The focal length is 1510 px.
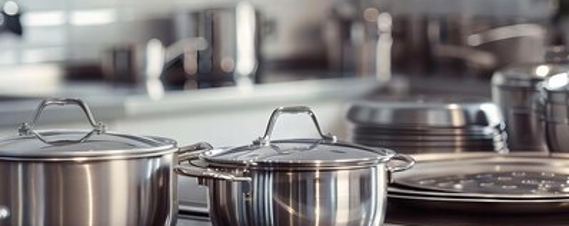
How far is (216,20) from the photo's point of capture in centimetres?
420

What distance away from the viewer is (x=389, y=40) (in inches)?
177

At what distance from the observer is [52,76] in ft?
13.6

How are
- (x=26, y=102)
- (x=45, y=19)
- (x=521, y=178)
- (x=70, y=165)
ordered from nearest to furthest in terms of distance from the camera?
1. (x=70, y=165)
2. (x=521, y=178)
3. (x=26, y=102)
4. (x=45, y=19)

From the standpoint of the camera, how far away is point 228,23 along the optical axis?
4.20 meters

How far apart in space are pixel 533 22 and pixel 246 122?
1.05m

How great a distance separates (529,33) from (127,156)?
3058mm

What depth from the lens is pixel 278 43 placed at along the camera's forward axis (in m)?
4.73

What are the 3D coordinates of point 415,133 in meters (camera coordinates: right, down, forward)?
(0.19, 0.03, 2.21)

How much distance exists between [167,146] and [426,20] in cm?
329

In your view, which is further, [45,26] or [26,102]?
[45,26]

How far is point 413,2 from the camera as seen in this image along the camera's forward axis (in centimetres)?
491

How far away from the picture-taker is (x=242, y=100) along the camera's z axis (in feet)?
12.5

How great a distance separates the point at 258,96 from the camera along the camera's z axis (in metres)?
3.85

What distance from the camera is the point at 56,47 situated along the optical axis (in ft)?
13.6

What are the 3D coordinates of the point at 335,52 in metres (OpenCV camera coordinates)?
(0.16, -0.19, 4.63)

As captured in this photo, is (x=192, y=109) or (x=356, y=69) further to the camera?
(x=356, y=69)

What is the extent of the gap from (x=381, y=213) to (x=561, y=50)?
3.00 ft

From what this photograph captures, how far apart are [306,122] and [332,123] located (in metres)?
0.07

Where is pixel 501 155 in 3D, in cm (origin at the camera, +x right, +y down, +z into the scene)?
(29, 6, 205)

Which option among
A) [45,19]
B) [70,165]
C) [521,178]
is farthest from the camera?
[45,19]

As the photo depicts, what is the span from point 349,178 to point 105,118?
2.07 meters

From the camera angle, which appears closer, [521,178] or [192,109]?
[521,178]
